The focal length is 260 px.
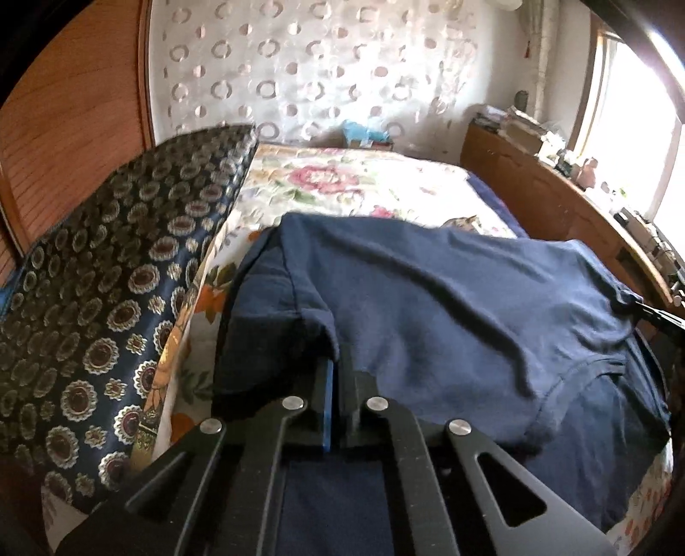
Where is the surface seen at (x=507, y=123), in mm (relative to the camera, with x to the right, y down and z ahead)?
(1199, -1153, 1280)

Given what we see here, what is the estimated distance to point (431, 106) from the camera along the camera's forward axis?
1.505m

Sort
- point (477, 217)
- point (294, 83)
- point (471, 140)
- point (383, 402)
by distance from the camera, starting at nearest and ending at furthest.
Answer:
point (383, 402) → point (477, 217) → point (294, 83) → point (471, 140)

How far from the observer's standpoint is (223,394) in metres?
0.119

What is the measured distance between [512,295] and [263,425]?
0.726ft

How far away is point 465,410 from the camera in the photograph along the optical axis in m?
0.127

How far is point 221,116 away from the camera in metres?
1.416

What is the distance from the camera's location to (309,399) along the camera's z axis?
0.270 ft

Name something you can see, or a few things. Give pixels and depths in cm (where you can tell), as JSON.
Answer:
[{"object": "dark patterned cushion", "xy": [120, 278]}, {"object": "floral bed cover", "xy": [343, 184], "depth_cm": 86.5}, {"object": "navy blue T-shirt", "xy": [450, 300], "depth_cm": 17.9}]

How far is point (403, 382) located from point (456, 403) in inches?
1.36

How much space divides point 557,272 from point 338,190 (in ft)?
2.359

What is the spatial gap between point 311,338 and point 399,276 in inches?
3.91

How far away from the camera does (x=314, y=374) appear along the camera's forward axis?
0.316 ft

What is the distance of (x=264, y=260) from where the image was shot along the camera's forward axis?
6.93 inches

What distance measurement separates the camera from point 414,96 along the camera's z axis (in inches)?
57.42

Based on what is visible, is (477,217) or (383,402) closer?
(383,402)

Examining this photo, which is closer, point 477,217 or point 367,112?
point 477,217

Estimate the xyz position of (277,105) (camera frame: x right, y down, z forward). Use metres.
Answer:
(-0.384, -1.229, 1.435)
